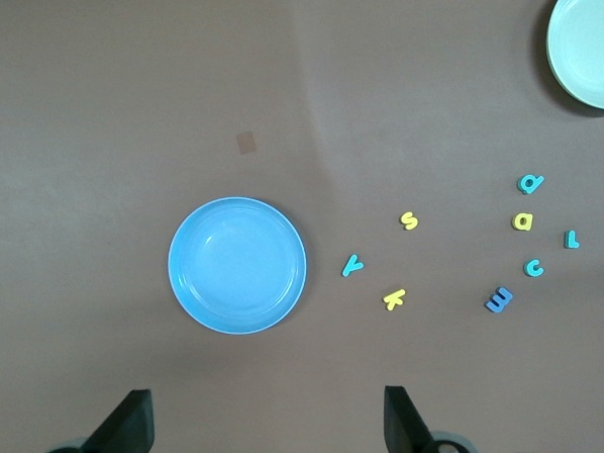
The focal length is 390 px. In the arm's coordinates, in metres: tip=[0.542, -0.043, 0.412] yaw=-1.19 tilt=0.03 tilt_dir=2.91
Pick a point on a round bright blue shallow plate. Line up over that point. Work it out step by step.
Round bright blue shallow plate: at (236, 255)
Where the gripper would land: (293, 258)
Error right in the image ≈ -0.082 m
Error up in the image ≈ 0.005 m
Image right, in the arm's axes = (cos(yaw), sin(yaw)) = (cos(-1.19), sin(-1.19)) = (0.372, -0.928)
Image up, in the arm's axes = (-sin(yaw), cos(yaw)) = (0.928, 0.372)
Move = error right · image right + error up · image up = -0.082 · (0.372, -0.928) + 0.005 · (0.928, 0.372) = (-0.026, 0.078) m
Goal = tip + move = (0.542, -0.043) + (-0.026, 0.078) = (0.516, 0.035) m
Distance to move = √((-0.026)² + 0.078²) = 0.082 m
Lined up already (within 0.02 m)? 0.082 ≥ 0.02, so no
